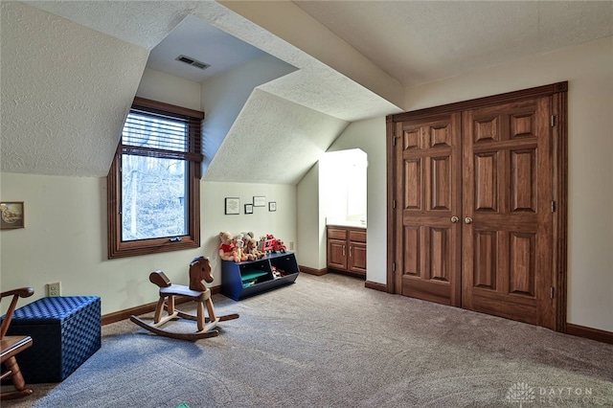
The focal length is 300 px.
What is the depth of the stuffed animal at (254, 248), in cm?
379.4
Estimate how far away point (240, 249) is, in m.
3.648
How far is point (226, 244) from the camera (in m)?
3.641
